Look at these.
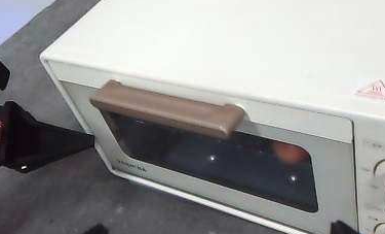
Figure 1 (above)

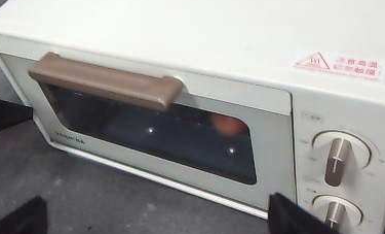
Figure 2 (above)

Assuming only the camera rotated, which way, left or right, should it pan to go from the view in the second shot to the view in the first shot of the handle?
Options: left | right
left
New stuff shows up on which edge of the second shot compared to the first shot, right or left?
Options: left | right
right
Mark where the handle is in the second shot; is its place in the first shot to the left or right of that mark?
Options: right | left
right
